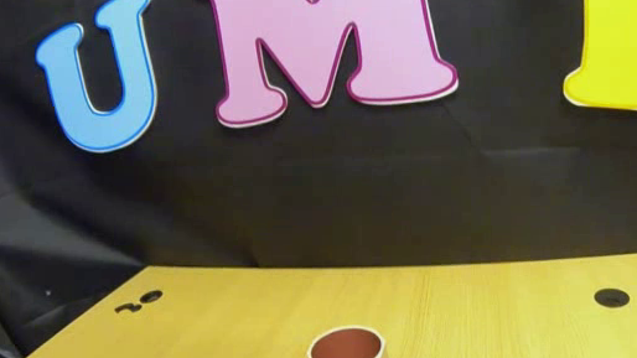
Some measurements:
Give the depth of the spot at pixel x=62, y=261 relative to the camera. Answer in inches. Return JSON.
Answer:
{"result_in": 32}
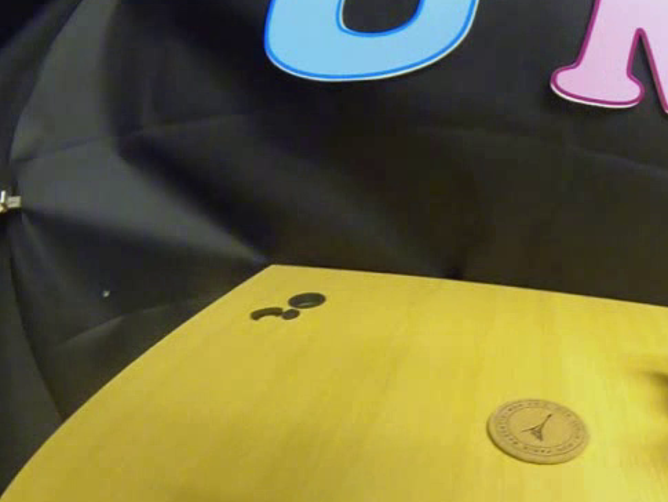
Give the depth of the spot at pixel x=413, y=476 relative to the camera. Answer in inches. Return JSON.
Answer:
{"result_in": 11}
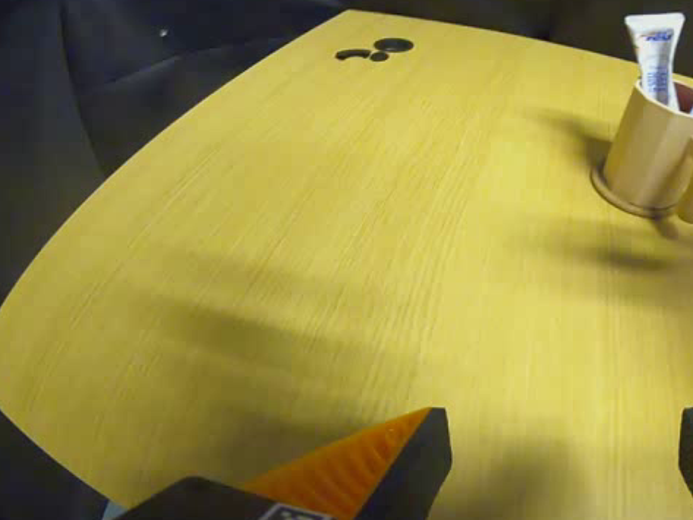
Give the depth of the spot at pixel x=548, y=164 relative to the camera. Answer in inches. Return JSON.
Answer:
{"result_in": 15}
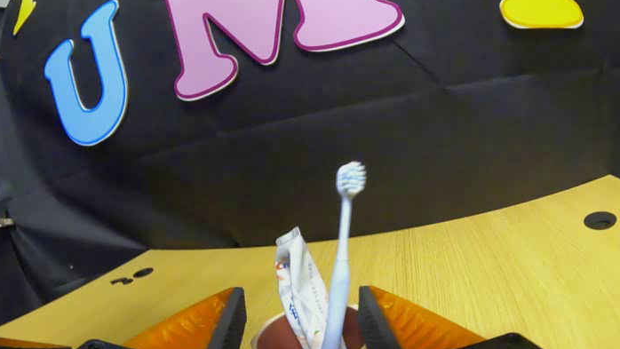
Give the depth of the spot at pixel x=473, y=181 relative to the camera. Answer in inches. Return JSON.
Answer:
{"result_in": 14}
